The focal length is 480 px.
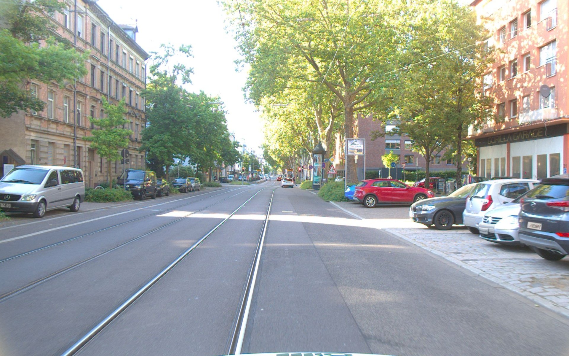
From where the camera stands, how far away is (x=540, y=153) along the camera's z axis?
3199 centimetres

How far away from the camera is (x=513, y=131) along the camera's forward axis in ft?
116

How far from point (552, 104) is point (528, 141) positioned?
11.7 ft

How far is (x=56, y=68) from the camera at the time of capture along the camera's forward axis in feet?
53.2

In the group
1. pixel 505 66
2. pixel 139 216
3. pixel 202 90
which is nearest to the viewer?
pixel 139 216

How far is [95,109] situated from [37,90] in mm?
9886

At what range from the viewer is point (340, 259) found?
907cm

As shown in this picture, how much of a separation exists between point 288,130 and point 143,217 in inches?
2347

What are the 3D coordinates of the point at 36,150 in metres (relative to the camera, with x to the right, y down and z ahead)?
(-16.87, -1.55, 31.93)

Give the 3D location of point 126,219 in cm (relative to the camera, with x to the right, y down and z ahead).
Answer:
(-564, 147, 1664)

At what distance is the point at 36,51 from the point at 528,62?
3169cm

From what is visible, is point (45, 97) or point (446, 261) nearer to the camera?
point (446, 261)

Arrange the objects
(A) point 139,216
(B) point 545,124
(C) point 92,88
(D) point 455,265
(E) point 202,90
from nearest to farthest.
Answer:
(D) point 455,265 < (A) point 139,216 < (B) point 545,124 < (C) point 92,88 < (E) point 202,90

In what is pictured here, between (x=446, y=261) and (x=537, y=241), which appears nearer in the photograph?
(x=537, y=241)

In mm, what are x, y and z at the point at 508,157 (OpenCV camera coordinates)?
(16656, -1251, 36297)

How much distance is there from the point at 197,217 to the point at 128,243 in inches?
262

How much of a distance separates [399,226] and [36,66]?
515 inches

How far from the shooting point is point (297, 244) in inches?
433

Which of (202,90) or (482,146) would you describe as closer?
(482,146)

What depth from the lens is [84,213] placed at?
2029 centimetres

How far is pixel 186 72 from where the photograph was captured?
46.7m

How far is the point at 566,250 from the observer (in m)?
7.99

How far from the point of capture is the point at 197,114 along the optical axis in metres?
43.3
